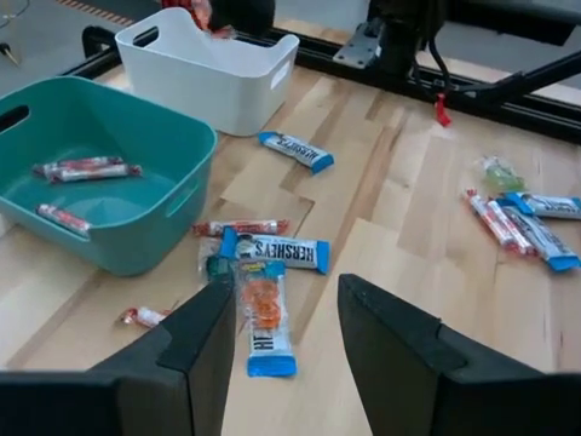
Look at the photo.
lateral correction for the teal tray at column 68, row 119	Left 7.9 inches.
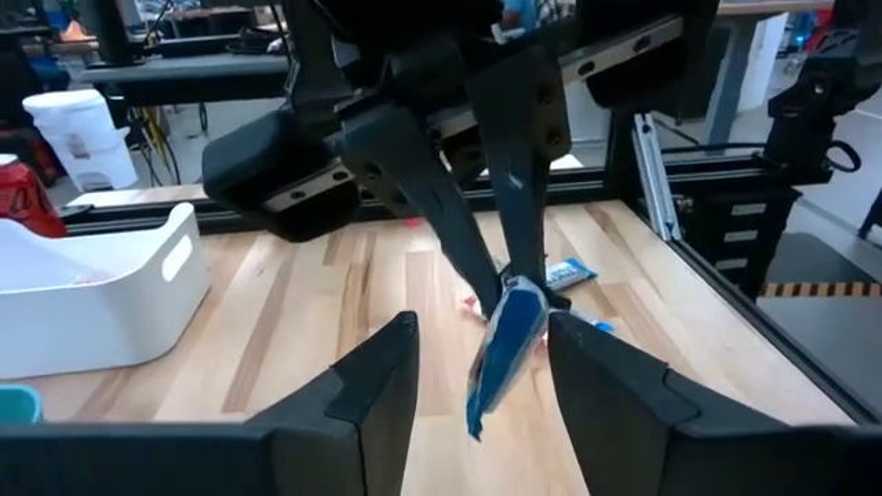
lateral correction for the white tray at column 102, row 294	Left 9.7 inches.
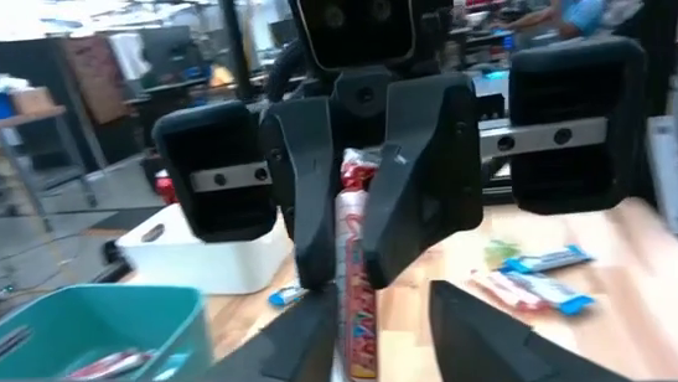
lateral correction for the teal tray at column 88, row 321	Left 11.2 inches.
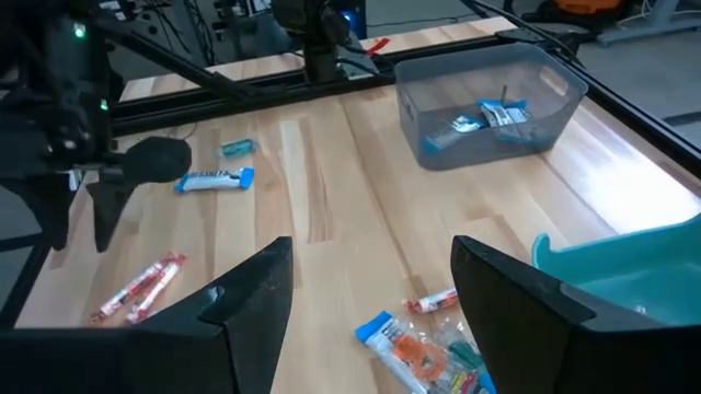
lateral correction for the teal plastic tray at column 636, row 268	Right 9.5 inches.
